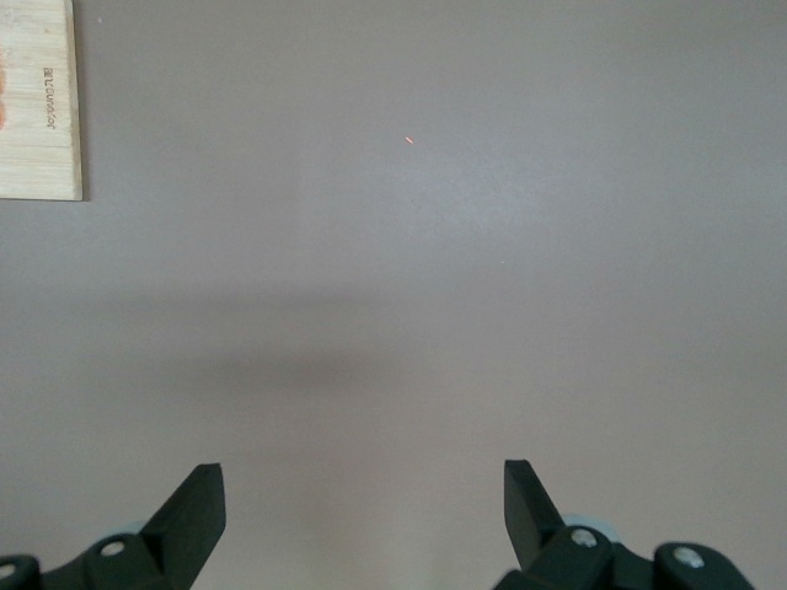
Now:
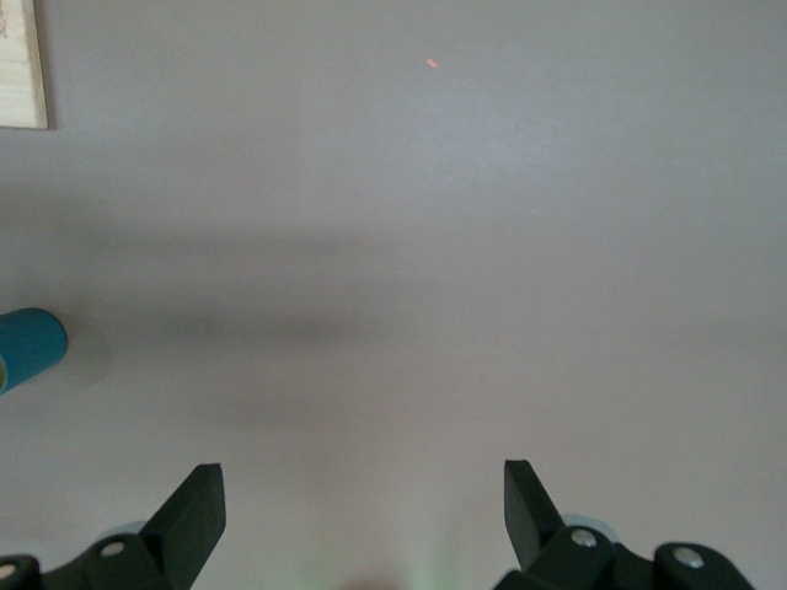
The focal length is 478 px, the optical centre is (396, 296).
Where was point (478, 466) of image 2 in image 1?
[464, 496]
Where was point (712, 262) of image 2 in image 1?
[661, 302]
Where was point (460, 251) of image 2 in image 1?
[438, 297]
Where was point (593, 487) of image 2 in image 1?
[572, 514]
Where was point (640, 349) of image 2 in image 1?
[604, 382]
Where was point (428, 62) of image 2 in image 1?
[405, 139]
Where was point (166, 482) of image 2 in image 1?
hidden
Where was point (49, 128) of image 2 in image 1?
[84, 200]
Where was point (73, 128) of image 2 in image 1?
[103, 199]
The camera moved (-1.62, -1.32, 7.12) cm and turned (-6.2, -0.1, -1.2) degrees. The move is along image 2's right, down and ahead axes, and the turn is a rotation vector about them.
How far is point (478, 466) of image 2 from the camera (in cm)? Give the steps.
Match in image 1: (464, 496)
Lens distortion: small
Corrected for the turn = (464, 496) rotated by (6.2, 0.1, 1.2) degrees = (459, 439)
Parallax in y = 439 − 466 = -27 px
Pixels from centre = 439 − 296 = 143 px
Depth = (focal length × move down − pixels from centre × move ahead) ÷ parallax = (478 × (-1.32) − 143 × 7.12) ÷ (-27) = (-630.96 − 1018.16) ÷ (-27) = -1649.12 ÷ (-27) = 61.1 cm
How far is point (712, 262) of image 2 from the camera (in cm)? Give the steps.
Match in image 1: (661, 302)
Lens distortion: small
Corrected for the turn = (661, 302) rotated by (6.2, 0.1, 1.2) degrees = (663, 256)
Parallax in x = 663 − 712 = -49 px
Pixels from centre = 663 − 396 = 267 px
Depth = (focal length × move right − pixels from centre × move ahead) ÷ parallax = (478 × (-1.62) − 267 × 7.12) ÷ (-49) = (-774.36 − 1901.04) ÷ (-49) = -2675.4 ÷ (-49) = 54.6 cm
